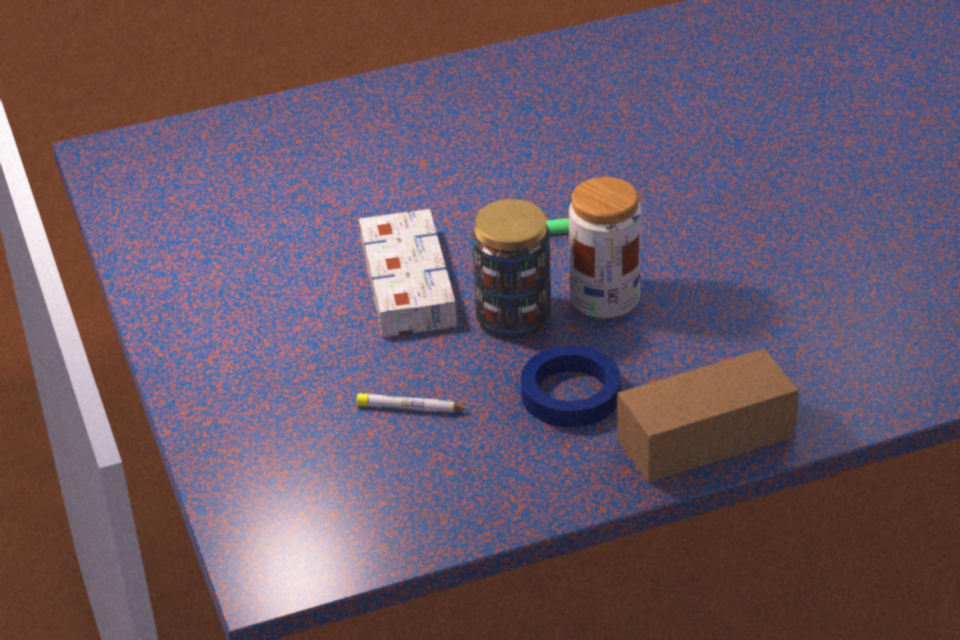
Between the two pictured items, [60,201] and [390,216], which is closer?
[390,216]

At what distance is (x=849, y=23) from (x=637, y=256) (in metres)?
0.70

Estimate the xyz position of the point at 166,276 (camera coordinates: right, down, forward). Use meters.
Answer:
(-0.369, -0.051, 2.359)

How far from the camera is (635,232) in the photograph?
2205 mm

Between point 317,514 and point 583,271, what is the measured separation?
0.42 metres

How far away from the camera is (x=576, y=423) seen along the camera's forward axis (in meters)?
2.12

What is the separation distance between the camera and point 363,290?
232.4 centimetres

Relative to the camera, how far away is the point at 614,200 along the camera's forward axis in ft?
7.20

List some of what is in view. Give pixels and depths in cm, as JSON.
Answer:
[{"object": "box", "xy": [407, 273], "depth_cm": 228.5}]

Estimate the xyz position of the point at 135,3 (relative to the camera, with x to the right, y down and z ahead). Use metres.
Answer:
(-0.746, -0.685, 4.336)

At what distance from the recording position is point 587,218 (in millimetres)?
2184

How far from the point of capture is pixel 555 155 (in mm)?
2524

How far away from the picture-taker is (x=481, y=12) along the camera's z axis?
4.25m

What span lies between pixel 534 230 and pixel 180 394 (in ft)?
1.40

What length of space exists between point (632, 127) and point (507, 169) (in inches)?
7.18

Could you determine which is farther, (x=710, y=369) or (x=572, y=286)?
(x=572, y=286)

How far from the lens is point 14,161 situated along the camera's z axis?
82.66 inches

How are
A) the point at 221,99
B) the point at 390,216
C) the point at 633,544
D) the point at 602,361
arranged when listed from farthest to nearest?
the point at 221,99
the point at 633,544
the point at 390,216
the point at 602,361
